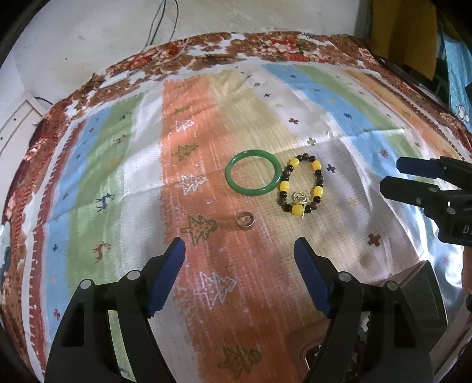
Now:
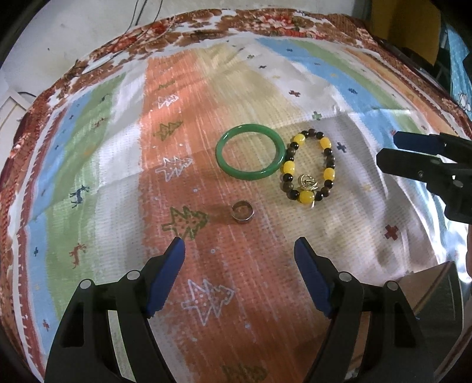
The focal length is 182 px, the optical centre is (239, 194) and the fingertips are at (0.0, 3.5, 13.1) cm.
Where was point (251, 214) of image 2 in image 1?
[252, 222]
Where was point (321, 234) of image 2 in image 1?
[308, 239]
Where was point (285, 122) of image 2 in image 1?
[283, 148]
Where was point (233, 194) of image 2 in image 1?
[239, 207]
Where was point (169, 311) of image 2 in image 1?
[182, 296]
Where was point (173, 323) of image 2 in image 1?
[185, 306]
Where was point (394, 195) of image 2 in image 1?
[378, 208]
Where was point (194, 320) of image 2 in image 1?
[203, 304]
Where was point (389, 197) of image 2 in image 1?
[373, 210]
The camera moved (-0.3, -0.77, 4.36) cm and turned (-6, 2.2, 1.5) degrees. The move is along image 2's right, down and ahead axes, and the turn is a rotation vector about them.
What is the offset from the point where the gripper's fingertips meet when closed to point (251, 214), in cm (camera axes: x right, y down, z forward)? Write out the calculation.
Same point in image 1: (252, 222)
Lens distortion: too large to triangulate
Depth by eye ≈ 16.0 cm
Right of the camera = (x - centre x) * depth / focal length = (251 - 239) * 16.0 / 182 = 1.1 cm
Down from the camera = (y - centre y) * depth / focal length = (214 - 194) * 16.0 / 182 = 1.8 cm
Offset = (right, down, depth) - fingertips = (1.1, 1.8, 16.0) - (0.0, 3.5, 13.1) = (1.1, -1.7, 2.9) cm
Between the fingers? no
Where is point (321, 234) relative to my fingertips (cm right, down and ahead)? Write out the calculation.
Same point in image 1: (308, 239)
Lens distortion: small
Corrected for the turn = (308, 239) rotated by (6, -2.2, -1.5) degrees = (300, 217)
Shift in x = 300 - 321 = -21 px
Pixels from centre = 300 - 239 = 61 px
Depth = (focal length * move right - pixels from centre * move ahead) / shift = (182 * (-0.3) - 61 * 4.36) / (-21) = (-54.6 - 265.96) / (-21) = -320.56 / (-21) = 15.3 cm
Right of the camera ≈ 7.6 cm
Down from the camera ≈ 3.7 cm
Offset = (right, down, depth) - fingertips = (7.6, 3.7, 15.3) - (0.0, 3.5, 13.1) = (7.6, 0.2, 2.2) cm
Between the fingers? no
